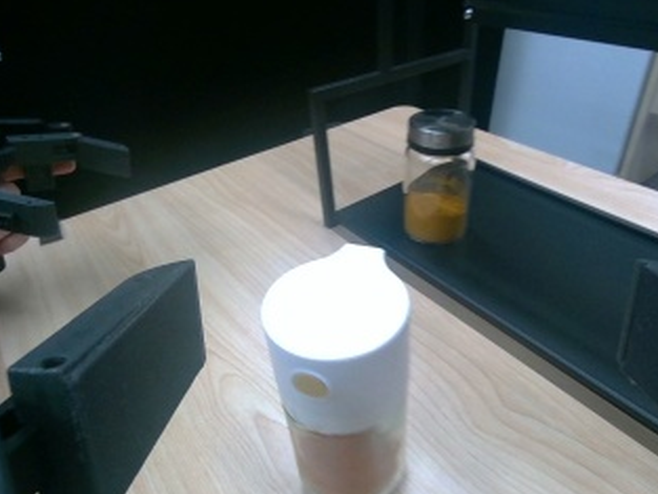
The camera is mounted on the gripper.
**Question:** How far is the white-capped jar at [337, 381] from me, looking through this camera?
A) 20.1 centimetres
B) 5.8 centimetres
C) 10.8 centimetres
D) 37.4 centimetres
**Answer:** A

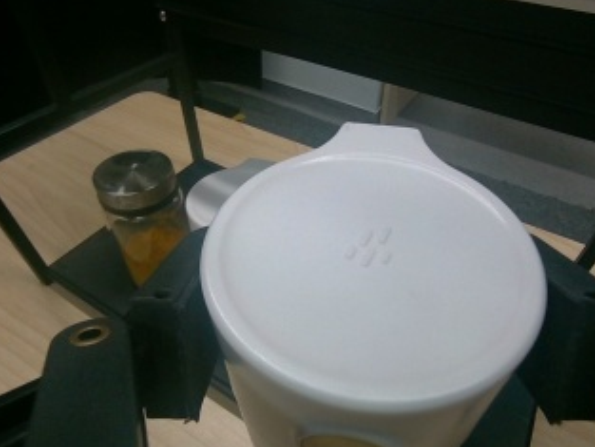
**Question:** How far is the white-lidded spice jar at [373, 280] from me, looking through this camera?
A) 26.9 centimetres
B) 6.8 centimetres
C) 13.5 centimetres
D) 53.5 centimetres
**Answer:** B

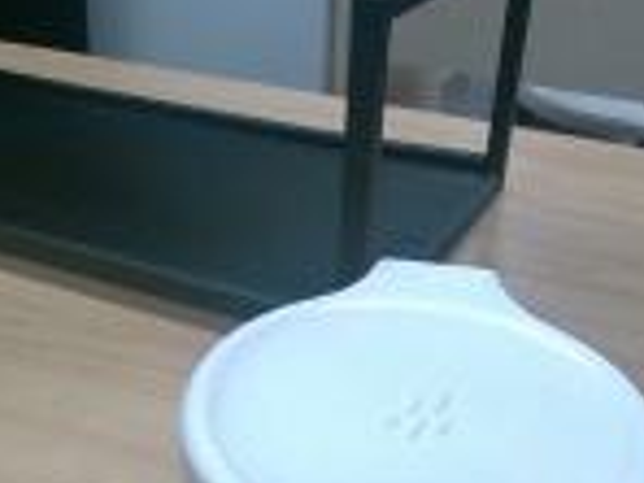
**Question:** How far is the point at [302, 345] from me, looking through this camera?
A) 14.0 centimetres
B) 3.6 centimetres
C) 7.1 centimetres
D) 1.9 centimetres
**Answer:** A

